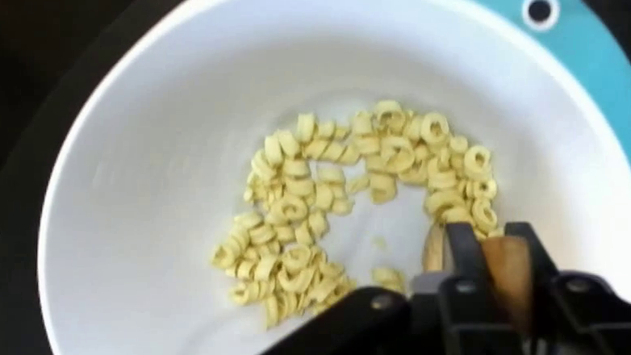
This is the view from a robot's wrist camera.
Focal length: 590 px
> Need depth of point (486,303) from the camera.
11.8 cm
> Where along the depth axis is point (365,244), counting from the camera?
40.8 cm
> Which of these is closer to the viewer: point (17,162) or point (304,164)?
point (304,164)
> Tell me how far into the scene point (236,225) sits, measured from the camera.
41.0 cm
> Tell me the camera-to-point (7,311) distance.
50.4 cm
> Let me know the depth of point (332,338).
10.7 cm
